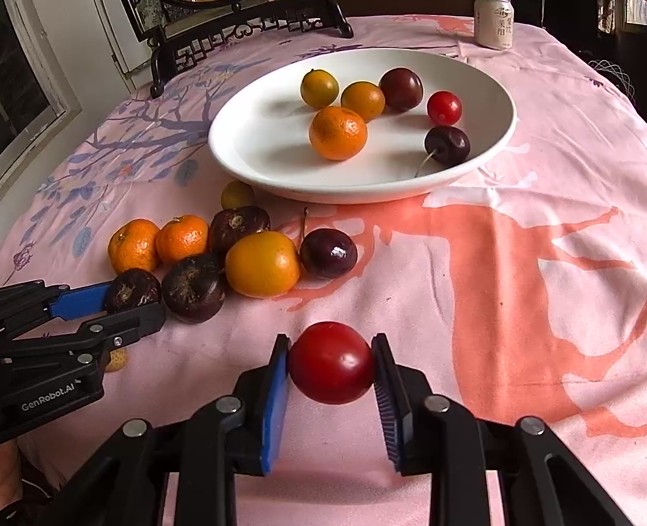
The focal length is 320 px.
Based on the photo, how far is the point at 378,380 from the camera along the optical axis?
0.10 meters

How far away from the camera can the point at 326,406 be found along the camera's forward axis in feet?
0.44

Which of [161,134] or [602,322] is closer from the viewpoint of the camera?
[602,322]

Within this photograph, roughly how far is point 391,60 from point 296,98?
116mm

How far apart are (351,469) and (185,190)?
0.804 feet

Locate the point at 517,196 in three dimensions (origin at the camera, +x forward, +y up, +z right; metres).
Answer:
(0.182, 0.044, 0.128)

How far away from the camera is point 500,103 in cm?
20.7

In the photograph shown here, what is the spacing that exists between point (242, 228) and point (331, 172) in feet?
0.25

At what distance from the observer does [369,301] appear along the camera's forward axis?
0.536ft

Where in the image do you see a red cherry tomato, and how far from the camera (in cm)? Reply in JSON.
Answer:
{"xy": [332, 363], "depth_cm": 10.3}

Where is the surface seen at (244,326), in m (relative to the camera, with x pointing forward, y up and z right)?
(0.169, -0.034, -0.043)

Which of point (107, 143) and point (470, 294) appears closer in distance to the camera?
point (470, 294)

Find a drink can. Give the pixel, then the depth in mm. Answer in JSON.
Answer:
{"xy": [494, 22], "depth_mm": 329}

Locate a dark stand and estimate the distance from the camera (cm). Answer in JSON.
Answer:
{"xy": [293, 10], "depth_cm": 47.2}

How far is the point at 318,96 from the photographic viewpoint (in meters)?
0.27

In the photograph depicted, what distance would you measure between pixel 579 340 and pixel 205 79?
1.918 feet

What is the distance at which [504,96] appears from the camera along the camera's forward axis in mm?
205

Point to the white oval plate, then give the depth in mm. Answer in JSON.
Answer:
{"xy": [255, 151], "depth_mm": 250}

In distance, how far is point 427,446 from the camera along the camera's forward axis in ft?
0.21

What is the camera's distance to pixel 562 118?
0.743ft

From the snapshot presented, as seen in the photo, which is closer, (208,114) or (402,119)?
(402,119)
